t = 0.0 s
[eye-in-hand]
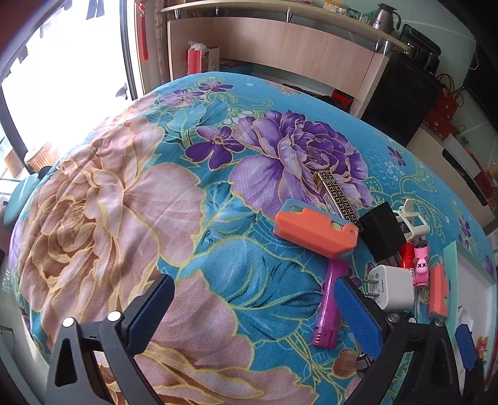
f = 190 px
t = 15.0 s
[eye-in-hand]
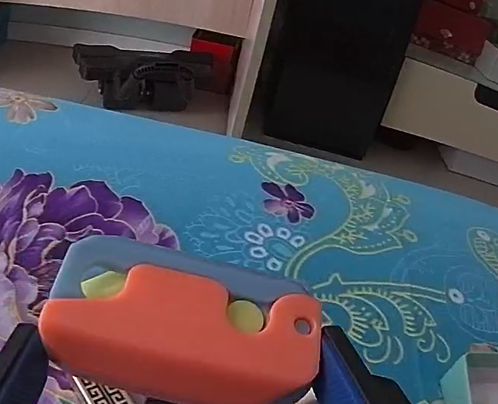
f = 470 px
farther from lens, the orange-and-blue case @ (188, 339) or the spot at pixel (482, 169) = The spot at pixel (482, 169)
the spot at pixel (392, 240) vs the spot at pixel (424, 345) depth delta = 7cm
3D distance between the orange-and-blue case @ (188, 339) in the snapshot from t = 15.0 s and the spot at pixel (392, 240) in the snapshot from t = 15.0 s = 30cm
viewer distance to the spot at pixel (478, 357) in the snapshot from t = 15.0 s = 26cm
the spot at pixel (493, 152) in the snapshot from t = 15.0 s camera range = 139cm
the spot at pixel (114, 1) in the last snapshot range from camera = 130cm
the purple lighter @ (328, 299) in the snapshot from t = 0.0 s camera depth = 13cm
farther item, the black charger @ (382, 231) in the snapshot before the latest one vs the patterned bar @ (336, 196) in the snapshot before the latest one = The patterned bar
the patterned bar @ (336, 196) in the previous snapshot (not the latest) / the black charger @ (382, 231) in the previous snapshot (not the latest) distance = 6cm
